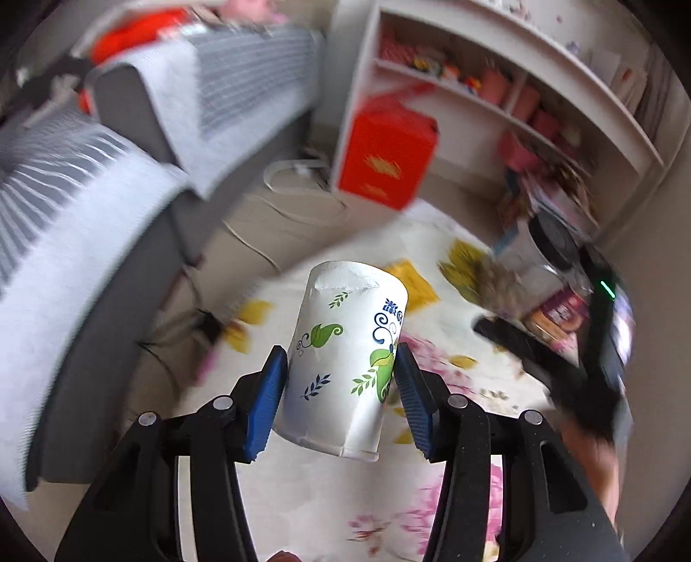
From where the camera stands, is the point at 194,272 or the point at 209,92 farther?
the point at 194,272

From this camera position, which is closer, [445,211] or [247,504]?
[247,504]

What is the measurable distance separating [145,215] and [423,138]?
72.3 centimetres

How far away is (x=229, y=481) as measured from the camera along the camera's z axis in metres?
0.044

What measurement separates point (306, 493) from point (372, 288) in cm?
23.0

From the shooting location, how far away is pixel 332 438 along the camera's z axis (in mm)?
82

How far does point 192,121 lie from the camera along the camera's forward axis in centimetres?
34.9

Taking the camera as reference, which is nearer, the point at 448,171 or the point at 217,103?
the point at 217,103

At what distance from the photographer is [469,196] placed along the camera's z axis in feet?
3.512

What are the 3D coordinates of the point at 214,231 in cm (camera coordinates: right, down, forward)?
(-32.6, -14.2, 62.3)

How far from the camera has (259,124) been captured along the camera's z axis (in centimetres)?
56.5

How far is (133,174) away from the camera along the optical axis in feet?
0.869

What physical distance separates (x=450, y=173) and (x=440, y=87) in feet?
1.370

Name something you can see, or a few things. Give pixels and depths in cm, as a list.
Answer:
- white paper cup (346, 363): 9.5 cm

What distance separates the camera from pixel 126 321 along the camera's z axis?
36.2cm

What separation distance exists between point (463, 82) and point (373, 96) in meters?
0.340

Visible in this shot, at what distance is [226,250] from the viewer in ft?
2.160

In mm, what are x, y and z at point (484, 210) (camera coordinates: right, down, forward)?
(644, -336, 1029)
